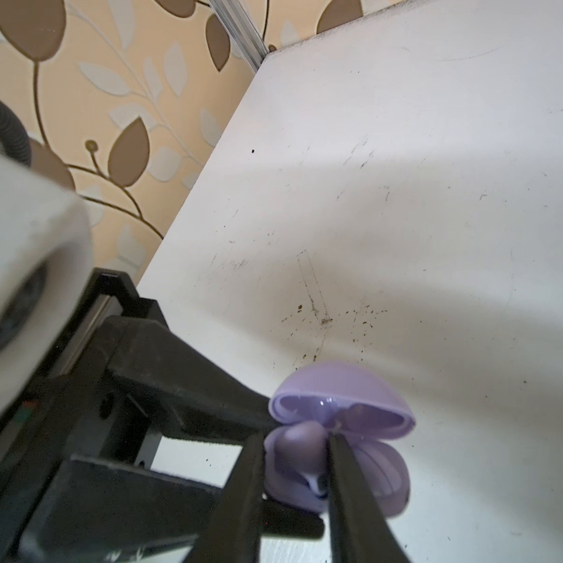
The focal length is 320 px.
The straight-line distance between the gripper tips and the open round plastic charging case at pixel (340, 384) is 2.5 centimetres.
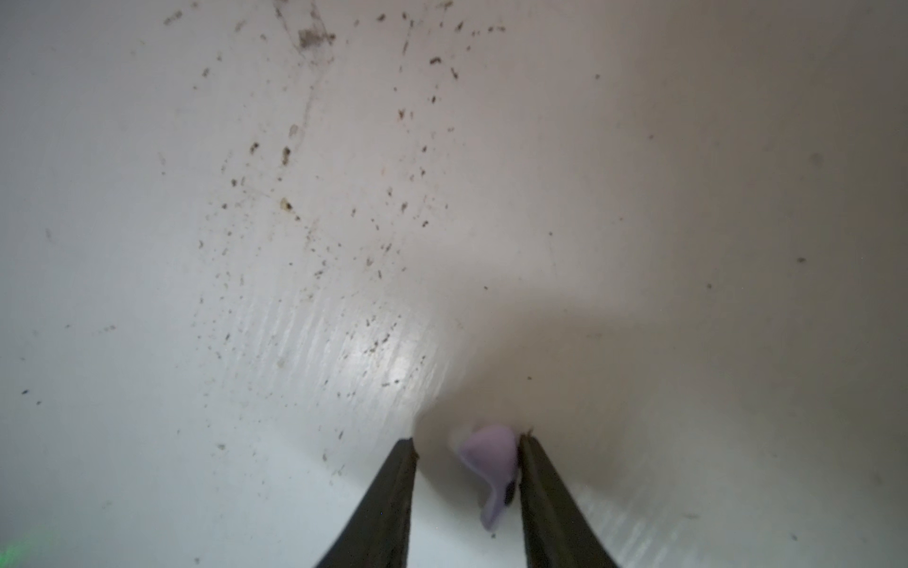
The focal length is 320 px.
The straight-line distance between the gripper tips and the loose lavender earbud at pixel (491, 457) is 0.9 centimetres.
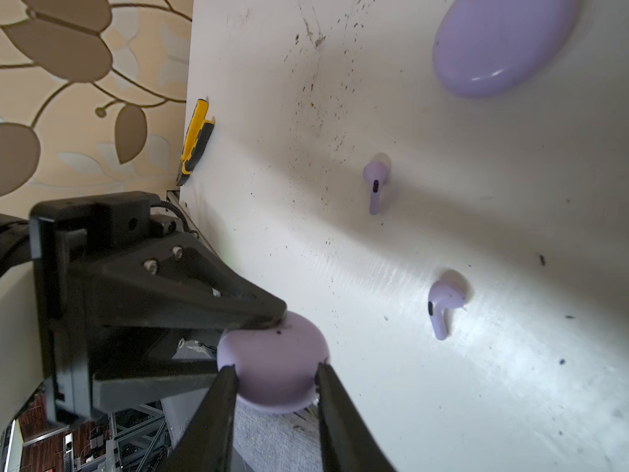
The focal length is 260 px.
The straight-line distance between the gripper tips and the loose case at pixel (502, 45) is 15.7 centimetres.
